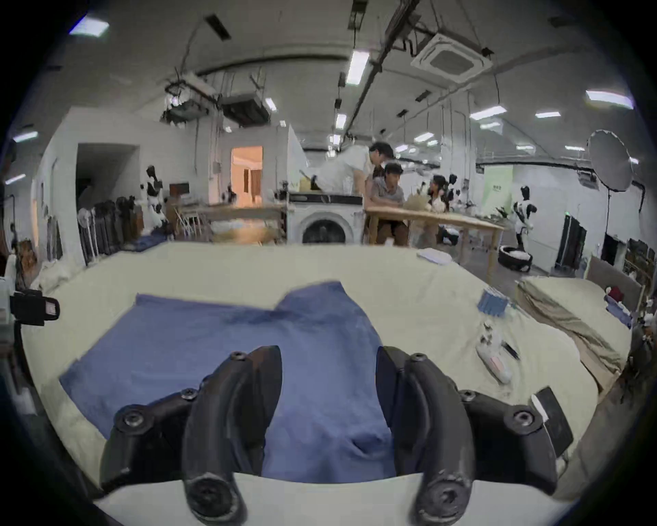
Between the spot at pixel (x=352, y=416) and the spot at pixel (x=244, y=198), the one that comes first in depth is the spot at pixel (x=352, y=416).
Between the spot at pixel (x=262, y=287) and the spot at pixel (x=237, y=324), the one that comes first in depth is the spot at pixel (x=237, y=324).
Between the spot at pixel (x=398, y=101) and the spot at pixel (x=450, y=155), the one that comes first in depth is the spot at pixel (x=450, y=155).
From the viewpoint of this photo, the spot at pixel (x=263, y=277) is 61.9 centimeters away.
